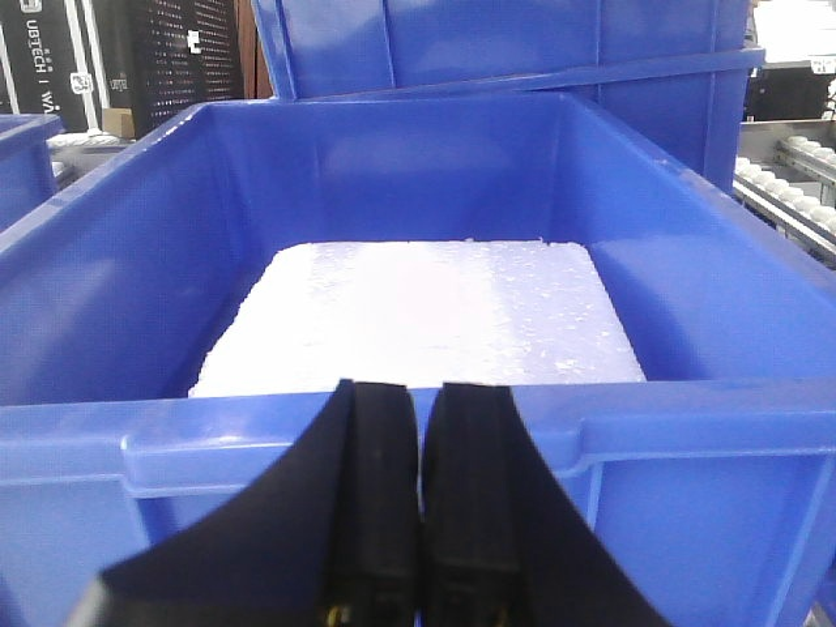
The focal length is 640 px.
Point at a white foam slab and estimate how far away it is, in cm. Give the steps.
Pixel: (418, 314)
Opposite edges: (234, 321), (612, 307)
Size in the image = sqrt((612 - 234)**2 + (321 - 307)**2) = 378 px
Physical size ~ 24.9 cm
Distance = focal length * physical size / size in the image = 640 * 24.9 / 378 = 42.2 cm
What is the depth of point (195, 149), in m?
0.550
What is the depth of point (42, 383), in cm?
30.2
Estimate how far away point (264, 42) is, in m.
0.614
